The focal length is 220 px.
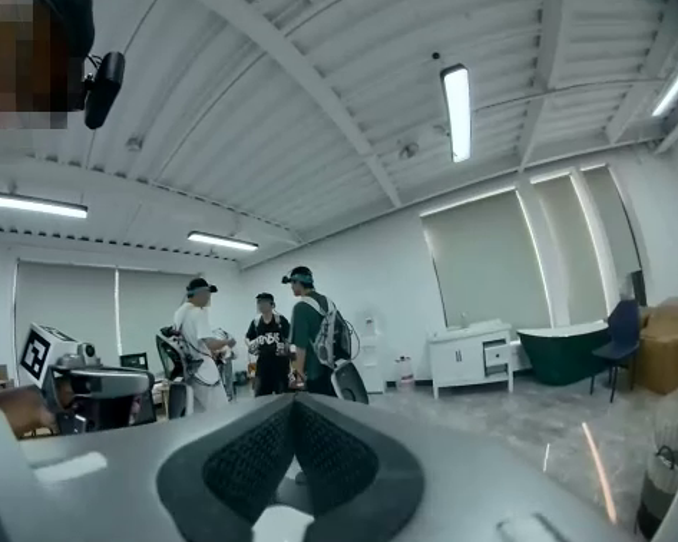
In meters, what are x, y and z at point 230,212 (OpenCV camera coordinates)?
(-1.426, -0.802, 2.604)

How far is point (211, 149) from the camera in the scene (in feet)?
5.191

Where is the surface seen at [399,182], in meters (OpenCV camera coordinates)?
(0.854, -1.213, 2.933)

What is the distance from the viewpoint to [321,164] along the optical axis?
2248mm

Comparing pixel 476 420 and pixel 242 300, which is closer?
pixel 476 420

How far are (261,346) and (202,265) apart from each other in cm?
268.3

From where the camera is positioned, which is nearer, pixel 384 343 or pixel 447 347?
pixel 447 347

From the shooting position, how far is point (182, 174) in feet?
5.586

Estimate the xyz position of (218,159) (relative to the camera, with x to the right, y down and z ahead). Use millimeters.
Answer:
(-1094, -1083, 1728)

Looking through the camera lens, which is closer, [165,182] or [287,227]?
[165,182]

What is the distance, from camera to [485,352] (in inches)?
86.56

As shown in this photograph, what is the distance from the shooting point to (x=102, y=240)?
6.798 feet

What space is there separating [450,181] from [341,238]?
1.899m

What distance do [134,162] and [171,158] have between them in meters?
0.363

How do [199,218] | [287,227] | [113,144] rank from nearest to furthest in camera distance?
[113,144] < [199,218] < [287,227]

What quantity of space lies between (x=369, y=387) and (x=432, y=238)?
2412 mm

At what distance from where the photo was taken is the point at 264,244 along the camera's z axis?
4.115 meters

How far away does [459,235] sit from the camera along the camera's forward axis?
3.083 m

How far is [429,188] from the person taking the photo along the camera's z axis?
118.19 inches

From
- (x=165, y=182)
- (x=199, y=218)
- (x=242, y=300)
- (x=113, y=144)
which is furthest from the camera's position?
(x=242, y=300)

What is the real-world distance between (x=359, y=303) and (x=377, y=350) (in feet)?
2.653

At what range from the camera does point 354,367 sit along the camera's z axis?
68.79 inches

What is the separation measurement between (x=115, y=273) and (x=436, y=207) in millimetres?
5313
